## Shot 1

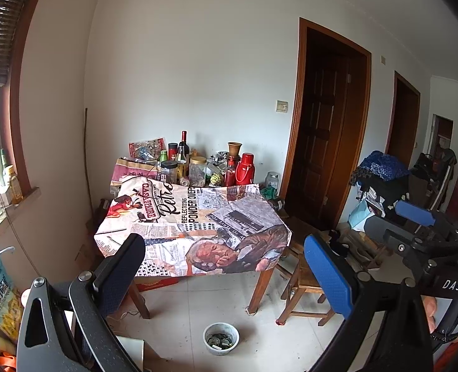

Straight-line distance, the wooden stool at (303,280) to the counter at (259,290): 25 centimetres.
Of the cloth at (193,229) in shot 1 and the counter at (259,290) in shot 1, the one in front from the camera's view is the cloth.
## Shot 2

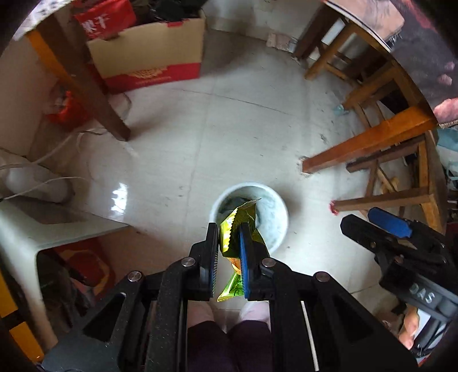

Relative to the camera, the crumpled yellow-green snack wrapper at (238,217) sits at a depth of 12 centimetres.
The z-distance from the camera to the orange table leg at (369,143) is 30 centimetres.
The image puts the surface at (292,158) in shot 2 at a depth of 61 centimetres.
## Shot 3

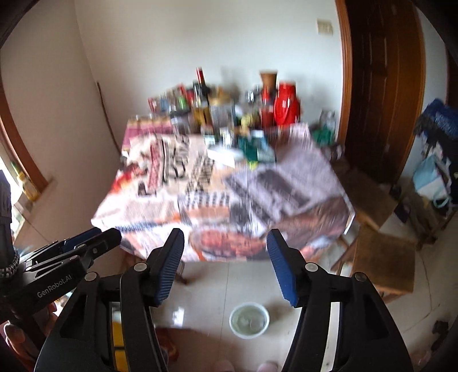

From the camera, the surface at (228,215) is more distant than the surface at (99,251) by 28 centimetres.
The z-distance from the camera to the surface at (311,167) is 46 centimetres.
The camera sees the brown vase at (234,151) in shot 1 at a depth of 111 centimetres.
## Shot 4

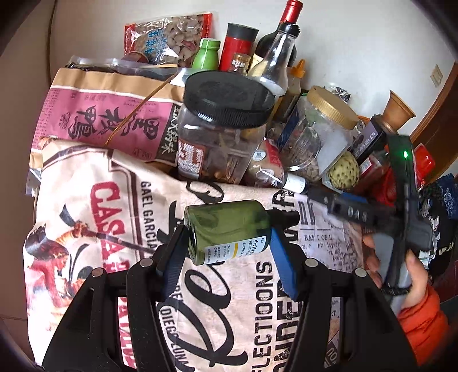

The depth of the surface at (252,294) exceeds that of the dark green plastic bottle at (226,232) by 7 centimetres.
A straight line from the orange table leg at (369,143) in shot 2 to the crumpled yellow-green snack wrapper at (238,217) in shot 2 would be 39 centimetres long.
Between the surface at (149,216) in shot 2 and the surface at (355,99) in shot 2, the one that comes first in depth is the surface at (149,216) in shot 2.
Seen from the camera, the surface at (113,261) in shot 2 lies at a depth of 44 centimetres.
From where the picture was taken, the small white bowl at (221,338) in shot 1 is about 84 centimetres away.
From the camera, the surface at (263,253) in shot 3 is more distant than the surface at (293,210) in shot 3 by 8 centimetres.
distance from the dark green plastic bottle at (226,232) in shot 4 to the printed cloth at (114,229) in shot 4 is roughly 15 centimetres
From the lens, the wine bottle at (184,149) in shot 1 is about 108 centimetres away.
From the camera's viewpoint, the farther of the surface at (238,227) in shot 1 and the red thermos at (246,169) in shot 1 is the red thermos at (246,169) in shot 1.
